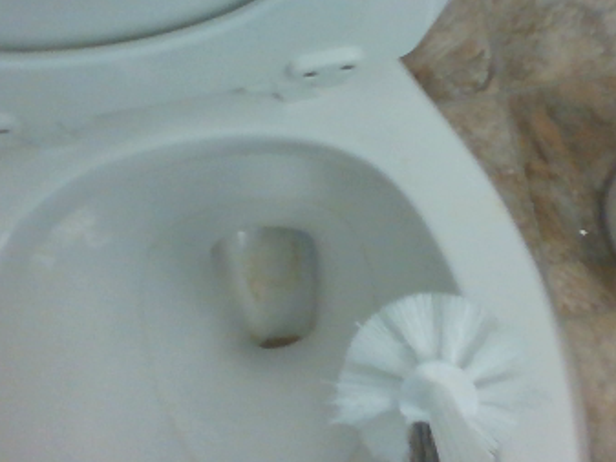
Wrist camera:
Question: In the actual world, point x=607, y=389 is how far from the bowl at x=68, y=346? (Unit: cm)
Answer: About 47 centimetres apart.

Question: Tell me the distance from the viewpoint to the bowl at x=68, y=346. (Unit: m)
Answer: The depth is 0.68 metres.

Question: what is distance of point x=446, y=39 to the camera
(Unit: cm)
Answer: Maybe 97 centimetres.

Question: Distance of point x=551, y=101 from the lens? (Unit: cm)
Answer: The depth is 96 centimetres.

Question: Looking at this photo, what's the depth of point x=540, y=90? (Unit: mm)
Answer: Roughly 962 millimetres.

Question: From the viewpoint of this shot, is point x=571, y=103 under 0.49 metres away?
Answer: no

